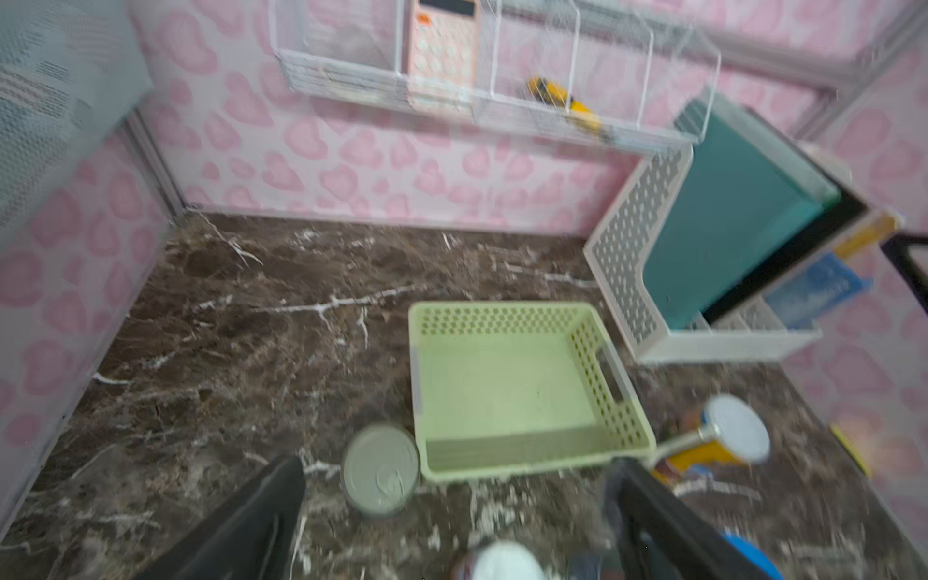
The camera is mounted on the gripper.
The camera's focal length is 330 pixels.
(1) I need to center on the white lid at [730, 413]. Shift left or right? Reply in plain English.
Solution: Hmm, right.
(2) How far in the gripper's pointing direction does the white lid at [730, 413] lie beyond the fingertips? Reply in plain English.
Solution: Roughly 19.6 cm ahead of the tips.
